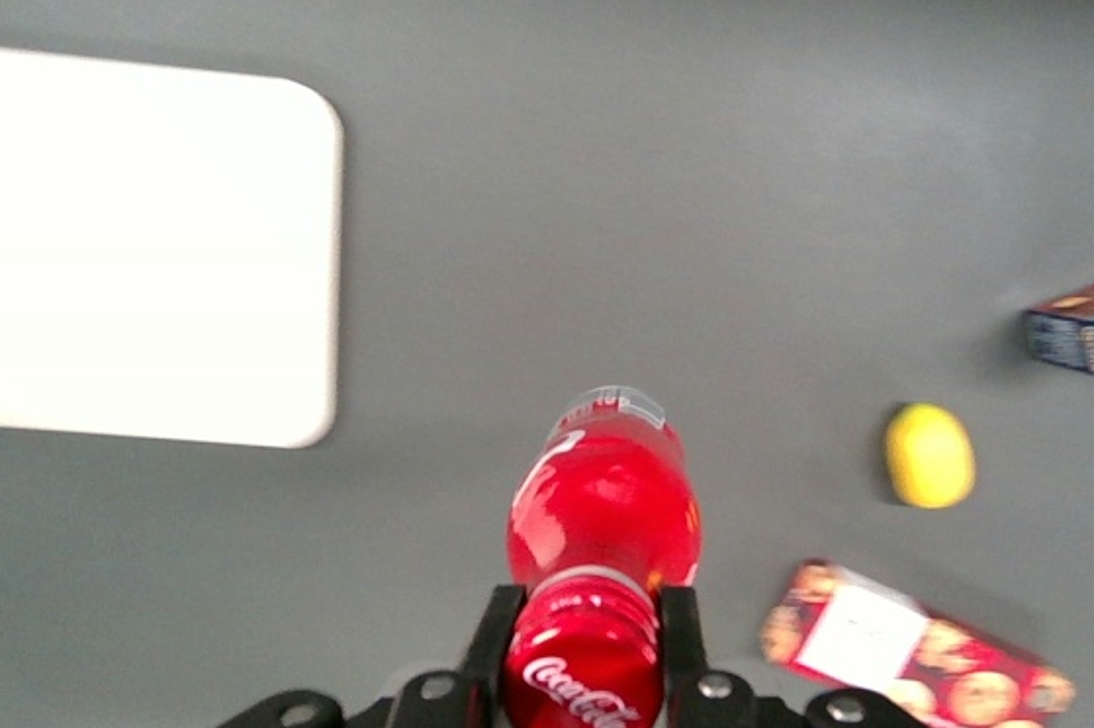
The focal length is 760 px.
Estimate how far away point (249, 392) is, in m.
0.56
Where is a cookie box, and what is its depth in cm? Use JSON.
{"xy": [918, 666], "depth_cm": 59.7}
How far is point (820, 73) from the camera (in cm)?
55.4
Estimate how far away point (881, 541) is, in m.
0.62
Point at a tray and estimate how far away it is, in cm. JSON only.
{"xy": [163, 251], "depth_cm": 54.3}
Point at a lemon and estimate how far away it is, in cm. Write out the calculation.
Location: (930, 456)
Edges: (929, 404), (929, 509)
Apparent size = 509 − 404 = 105 px
True size ≈ 8.1 cm
Depth = focal length × true size ÷ apparent size = 760 × 8.1 ÷ 105 = 58.6 cm
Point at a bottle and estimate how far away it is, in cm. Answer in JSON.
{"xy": [597, 582], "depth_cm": 14.1}
